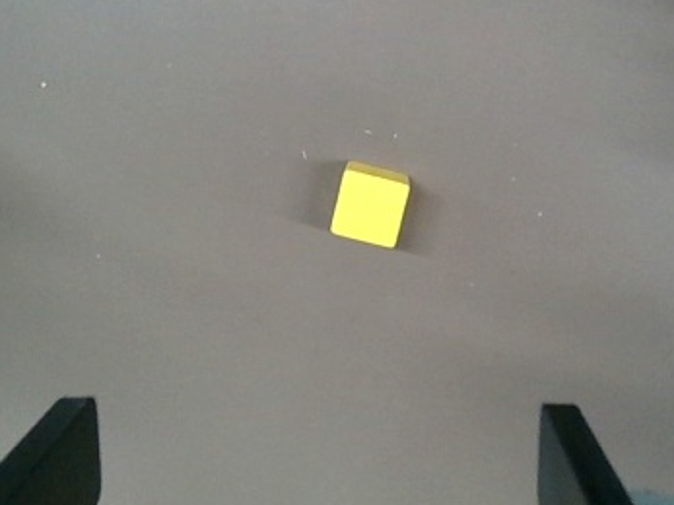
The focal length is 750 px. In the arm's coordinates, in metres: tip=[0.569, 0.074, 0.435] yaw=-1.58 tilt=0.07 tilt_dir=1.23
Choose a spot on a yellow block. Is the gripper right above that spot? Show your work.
Yellow block: pixel (373, 195)
Where the gripper would land: (392, 180)
Offset right in the image: about -0.013 m
Offset up in the image: about -0.010 m
Image right, in the arm's axes = (cos(yaw), sin(yaw)) = (cos(-1.58), sin(-1.58)) = (-0.009, -1.000)
Image up, in the arm's axes = (-sin(yaw), cos(yaw)) = (1.000, -0.009)
Move = offset right * image right + offset up * image up = -0.013 * (-0.009, -1.000) + (-0.010) * (1.000, -0.009) = (-0.010, 0.013) m
Target = tip + move = (0.569, 0.074) + (-0.010, 0.013) = (0.559, 0.087) m
Length of the move = sqrt((-0.010)^2 + 0.013^2) = 0.016 m
Lined up (within 0.02 m)? 0.016 < 0.02, so yes
